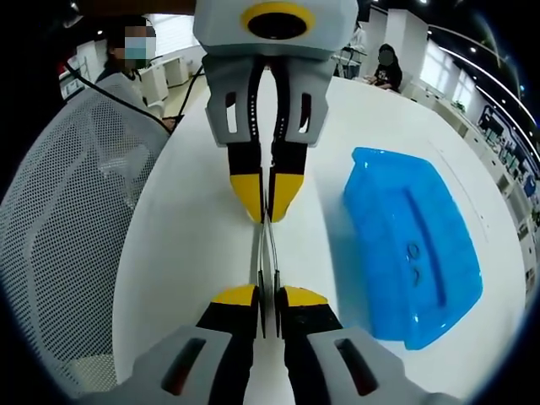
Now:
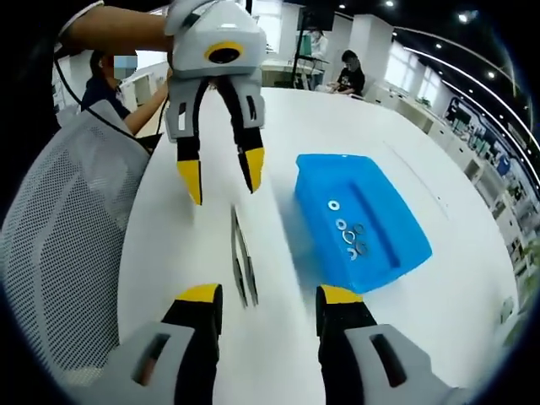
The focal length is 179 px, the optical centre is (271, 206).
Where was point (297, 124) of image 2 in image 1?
[342, 112]
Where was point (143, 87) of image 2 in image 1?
[173, 69]
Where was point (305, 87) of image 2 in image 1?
[341, 78]
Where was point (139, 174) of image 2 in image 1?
[156, 155]
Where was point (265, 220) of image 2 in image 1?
[305, 229]
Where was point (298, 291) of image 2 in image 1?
hidden
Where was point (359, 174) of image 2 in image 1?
[417, 180]
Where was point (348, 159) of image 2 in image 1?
[407, 160]
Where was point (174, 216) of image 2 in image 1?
[187, 212]
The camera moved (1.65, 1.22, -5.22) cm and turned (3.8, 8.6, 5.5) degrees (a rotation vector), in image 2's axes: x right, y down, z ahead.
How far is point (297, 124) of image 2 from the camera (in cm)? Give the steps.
Same point in image 1: (342, 112)
Lens distortion: too large to triangulate
Estimated depth: about 39.5 cm
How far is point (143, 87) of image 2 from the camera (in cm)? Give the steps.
Same point in image 1: (173, 69)
Lens distortion: too large to triangulate
Estimated depth: about 237.0 cm
